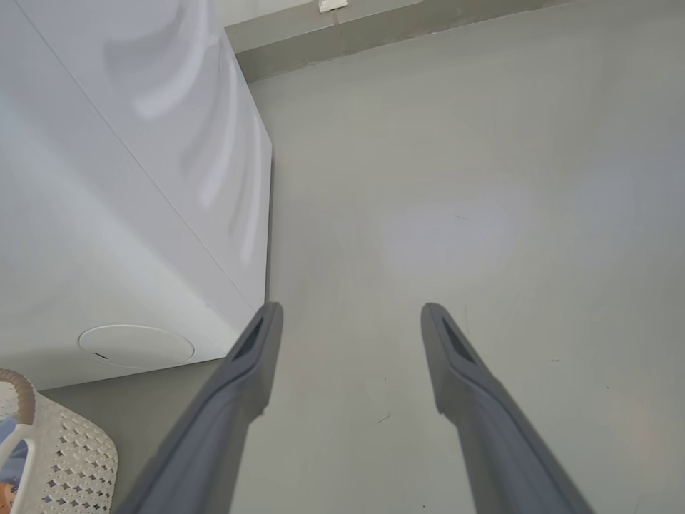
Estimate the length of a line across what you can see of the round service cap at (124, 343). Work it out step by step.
Real size ~ 10.5 cm
Endpoints: (81, 334), (189, 358)
Size in the image = sqrt((189 - 81)**2 + (358 - 334)**2) = 111 px
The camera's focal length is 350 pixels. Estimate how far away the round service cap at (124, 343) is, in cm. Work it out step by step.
Depth = focal length * real size / size in the image = 350 * 10.5 / 111 = 33.1 cm
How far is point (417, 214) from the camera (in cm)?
47.6
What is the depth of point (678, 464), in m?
0.258
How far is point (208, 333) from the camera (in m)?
0.343
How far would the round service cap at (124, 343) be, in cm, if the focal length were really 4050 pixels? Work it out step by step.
Depth = focal length * real size / size in the image = 4050 * 10.5 / 111 = 383.1 cm
